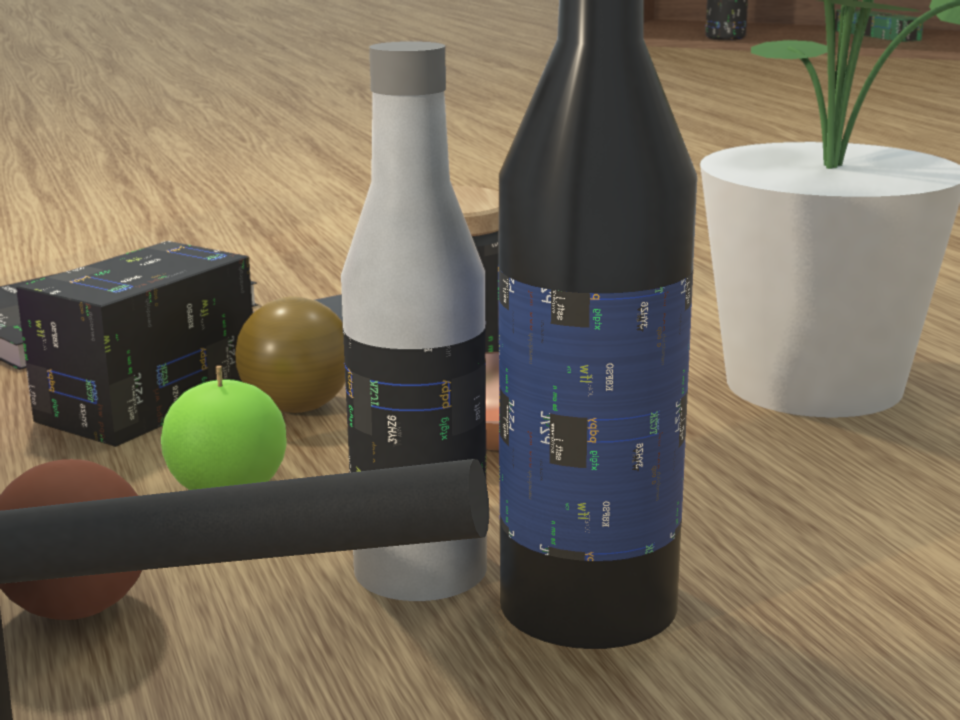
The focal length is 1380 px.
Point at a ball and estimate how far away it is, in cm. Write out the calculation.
Location: (293, 353)
Edge pixels: (290, 297), (290, 412)
Apparent span = 412 - 297 = 115 px
Real span ≈ 6.5 cm
Depth = focal length * real span / apparent span = 1380 * 6.5 / 115 = 78.0 cm
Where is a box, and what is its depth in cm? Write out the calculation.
Location: (131, 337)
Edge pixels: (28, 378), (252, 309)
Apparent span = sqrt((252 - 28)^2 + (378 - 309)^2) = 234 px
Real span ≈ 13.3 cm
Depth = focal length * real span / apparent span = 1380 * 13.3 / 234 = 78.4 cm
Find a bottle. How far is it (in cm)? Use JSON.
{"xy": [414, 318], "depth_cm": 55.1}
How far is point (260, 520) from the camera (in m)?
0.382
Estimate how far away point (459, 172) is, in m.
1.412
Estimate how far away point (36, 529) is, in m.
0.399
